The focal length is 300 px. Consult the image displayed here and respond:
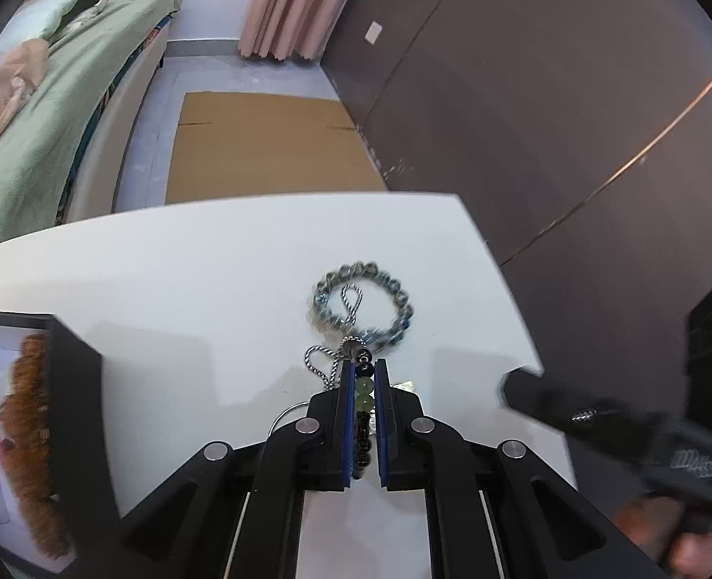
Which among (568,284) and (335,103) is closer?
(568,284)

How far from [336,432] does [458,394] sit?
13.6cm

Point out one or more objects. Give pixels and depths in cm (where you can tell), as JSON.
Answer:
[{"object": "white table", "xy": [193, 284], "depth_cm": 15.5}, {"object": "open black jewelry box", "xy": [67, 419]}, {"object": "grey-blue bead bracelet", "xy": [361, 298]}, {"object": "dark wall", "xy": [554, 130], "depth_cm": 44.7}]

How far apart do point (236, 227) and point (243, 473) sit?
0.506 ft

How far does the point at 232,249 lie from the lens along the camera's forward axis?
17.4 cm

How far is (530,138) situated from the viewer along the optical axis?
0.504 m

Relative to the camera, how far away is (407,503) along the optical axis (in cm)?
14.3

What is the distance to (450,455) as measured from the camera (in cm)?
6.5

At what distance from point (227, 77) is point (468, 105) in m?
1.034

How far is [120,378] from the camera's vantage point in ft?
0.376

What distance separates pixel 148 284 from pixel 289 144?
0.904m

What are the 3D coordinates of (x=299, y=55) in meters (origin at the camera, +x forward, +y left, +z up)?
(1.283, 0.330, 1.332)

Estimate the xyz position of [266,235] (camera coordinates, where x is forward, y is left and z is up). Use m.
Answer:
(0.188, 0.059, 0.036)

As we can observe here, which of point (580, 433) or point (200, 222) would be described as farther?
point (200, 222)

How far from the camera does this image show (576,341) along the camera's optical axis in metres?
0.482

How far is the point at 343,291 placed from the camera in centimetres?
19.2

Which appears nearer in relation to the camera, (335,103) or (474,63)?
(474,63)

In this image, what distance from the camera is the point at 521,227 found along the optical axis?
576 mm
